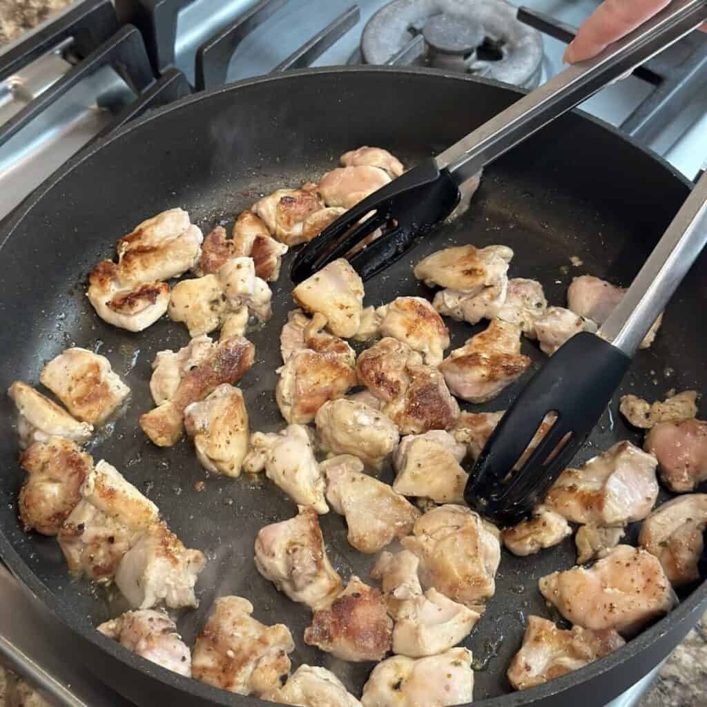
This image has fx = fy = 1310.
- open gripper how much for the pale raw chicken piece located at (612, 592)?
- Roughly 0.03 metres.
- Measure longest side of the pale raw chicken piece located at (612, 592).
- It comes to about 0.05 metres.
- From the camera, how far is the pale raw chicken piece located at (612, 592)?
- The pale raw chicken piece located at (612, 592) sits about 0.51 metres away.
